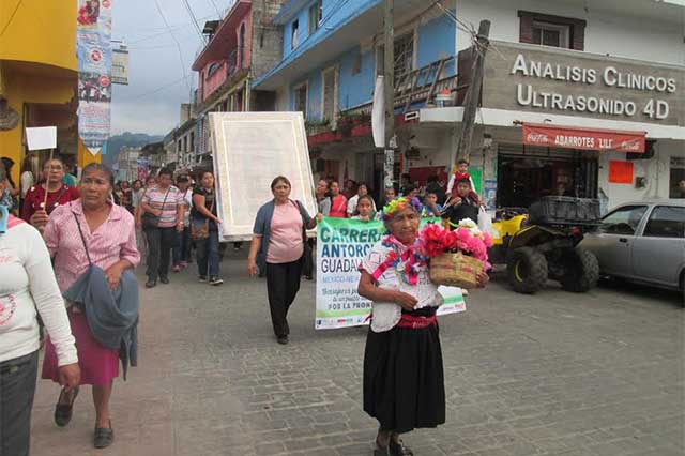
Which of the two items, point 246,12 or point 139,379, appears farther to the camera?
point 246,12

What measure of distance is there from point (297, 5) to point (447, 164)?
13.0 metres

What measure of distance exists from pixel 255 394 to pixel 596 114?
11938 mm

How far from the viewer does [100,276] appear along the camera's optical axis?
3.30 meters

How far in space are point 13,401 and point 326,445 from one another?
6.38ft

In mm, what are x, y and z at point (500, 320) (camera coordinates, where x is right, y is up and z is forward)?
(2035, -1193, 7293)

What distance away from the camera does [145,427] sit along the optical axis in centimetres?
388

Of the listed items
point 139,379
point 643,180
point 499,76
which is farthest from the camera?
point 643,180

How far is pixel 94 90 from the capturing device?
1244 cm

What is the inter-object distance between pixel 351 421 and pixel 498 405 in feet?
4.01

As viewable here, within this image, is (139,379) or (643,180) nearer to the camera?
(139,379)

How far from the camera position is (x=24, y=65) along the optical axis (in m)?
11.1

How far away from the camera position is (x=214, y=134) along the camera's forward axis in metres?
10.3

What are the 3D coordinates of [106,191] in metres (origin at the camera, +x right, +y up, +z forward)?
(-1.48, 0.23, 3.55)

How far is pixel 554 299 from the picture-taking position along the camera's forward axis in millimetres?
8914

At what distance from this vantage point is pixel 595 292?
9.64 meters

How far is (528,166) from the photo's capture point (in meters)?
14.6

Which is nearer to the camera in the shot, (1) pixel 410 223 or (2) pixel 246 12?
(1) pixel 410 223

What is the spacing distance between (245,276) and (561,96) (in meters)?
8.38

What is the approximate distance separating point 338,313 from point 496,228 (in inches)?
197

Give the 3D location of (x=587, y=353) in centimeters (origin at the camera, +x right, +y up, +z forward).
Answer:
(256, -132, 592)

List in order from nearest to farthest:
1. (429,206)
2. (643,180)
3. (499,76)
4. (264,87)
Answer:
(429,206), (499,76), (643,180), (264,87)

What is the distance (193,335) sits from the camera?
20.6 ft
